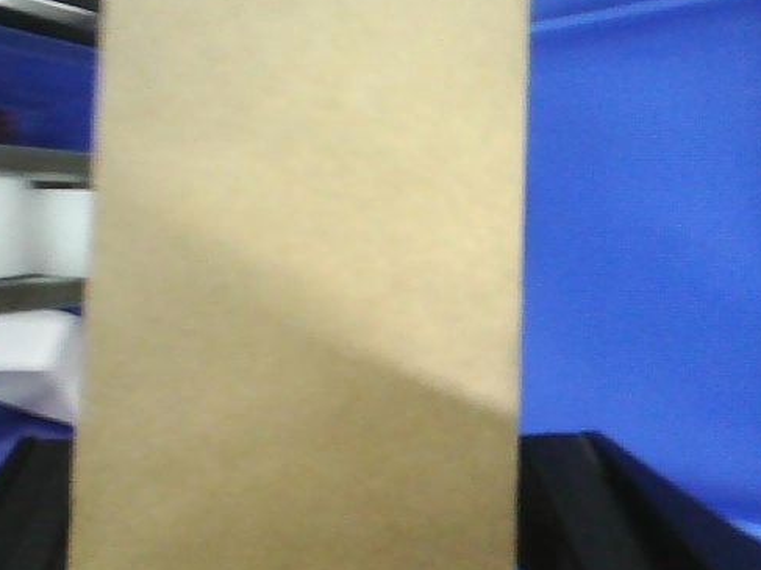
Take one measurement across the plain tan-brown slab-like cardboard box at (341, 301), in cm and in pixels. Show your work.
Real span: about 5.0 cm
Endpoints: (90, 296), (518, 306)
Apparent span = sqrt((518 - 90)^2 + (306 - 296)^2) = 428 px
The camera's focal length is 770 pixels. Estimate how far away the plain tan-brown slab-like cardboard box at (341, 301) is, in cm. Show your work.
Distance = focal length * real span / apparent span = 770 * 5.0 / 428 = 9.0 cm
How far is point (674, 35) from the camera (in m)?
0.204
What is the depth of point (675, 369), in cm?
21.1
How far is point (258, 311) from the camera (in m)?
0.090
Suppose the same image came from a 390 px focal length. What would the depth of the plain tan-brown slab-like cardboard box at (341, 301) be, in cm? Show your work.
Distance = focal length * real span / apparent span = 390 * 5.0 / 428 = 4.6 cm
